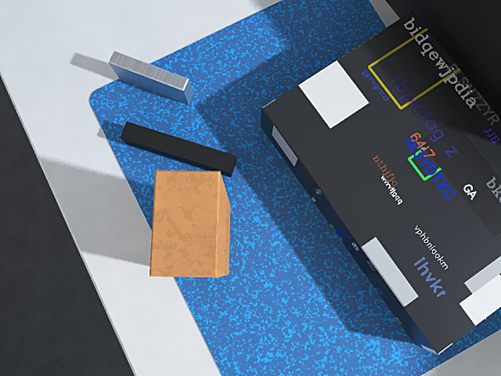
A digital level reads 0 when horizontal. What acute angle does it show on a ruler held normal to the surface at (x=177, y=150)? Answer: 90°
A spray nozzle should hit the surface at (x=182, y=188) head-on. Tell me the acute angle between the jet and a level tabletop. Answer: 90°
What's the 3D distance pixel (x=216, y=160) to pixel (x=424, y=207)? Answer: 136 mm
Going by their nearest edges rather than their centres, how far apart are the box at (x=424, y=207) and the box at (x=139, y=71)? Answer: 54 mm
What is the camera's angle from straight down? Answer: 10°
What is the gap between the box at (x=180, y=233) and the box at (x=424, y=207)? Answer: 49 mm
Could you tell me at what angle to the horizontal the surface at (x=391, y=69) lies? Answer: 0°
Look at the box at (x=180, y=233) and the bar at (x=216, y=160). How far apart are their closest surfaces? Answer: 20 mm
